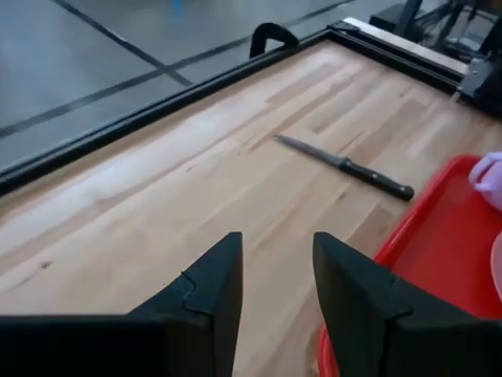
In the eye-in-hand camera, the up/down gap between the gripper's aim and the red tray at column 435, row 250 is 148 mm down.
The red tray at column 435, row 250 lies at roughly 400 mm from the camera.
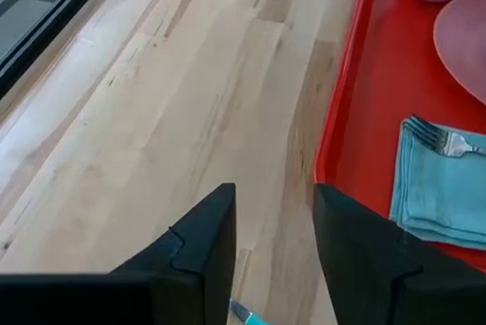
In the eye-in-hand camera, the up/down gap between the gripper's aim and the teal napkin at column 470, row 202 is 109 mm down.
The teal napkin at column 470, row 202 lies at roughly 325 mm from the camera.
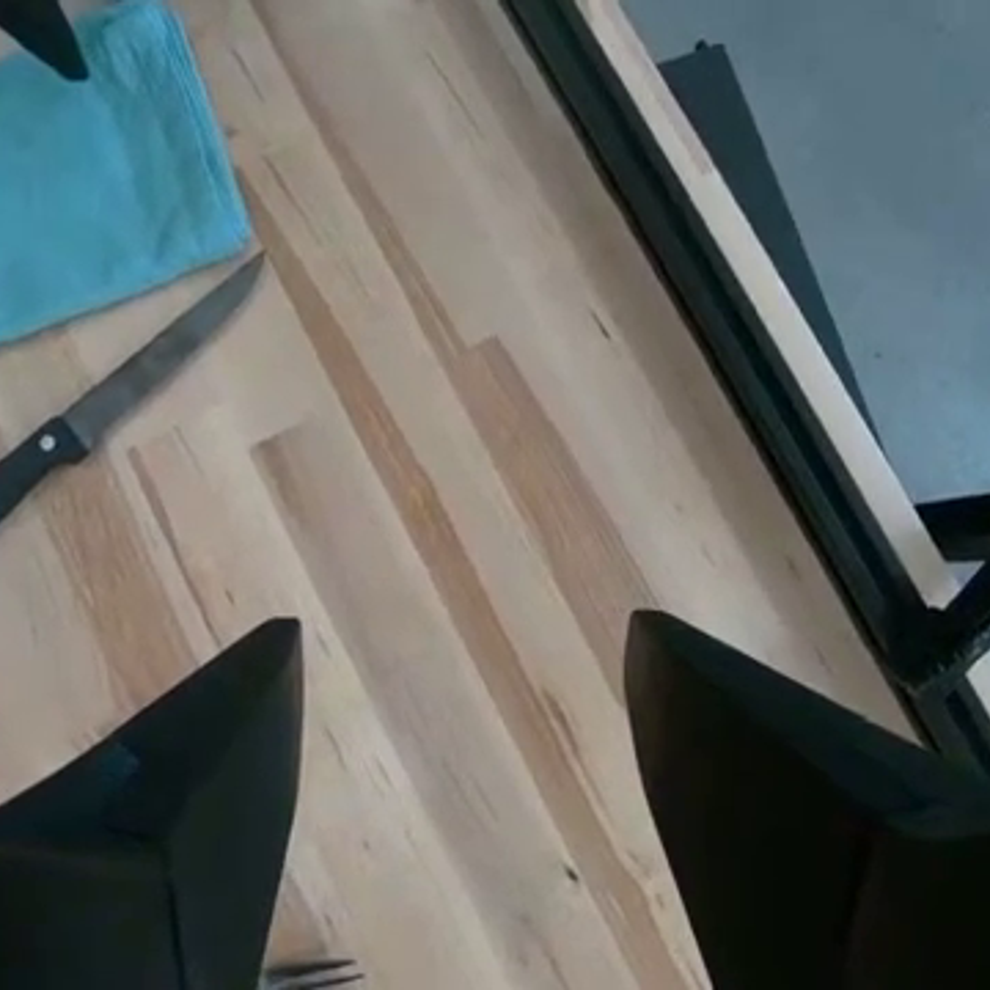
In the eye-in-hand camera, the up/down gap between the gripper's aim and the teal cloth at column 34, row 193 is 44 mm up.
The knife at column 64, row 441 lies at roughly 365 mm from the camera.
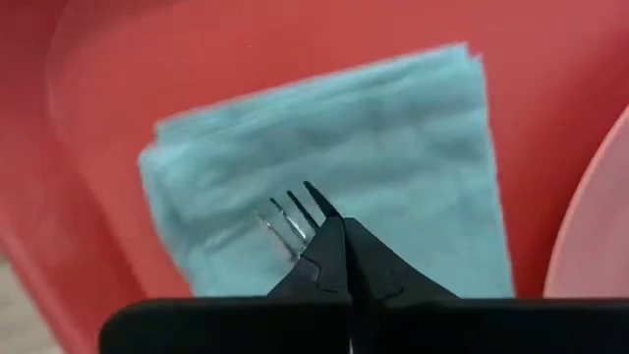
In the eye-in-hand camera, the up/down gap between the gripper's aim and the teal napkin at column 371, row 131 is 33 mm up.
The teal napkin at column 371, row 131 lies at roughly 110 mm from the camera.
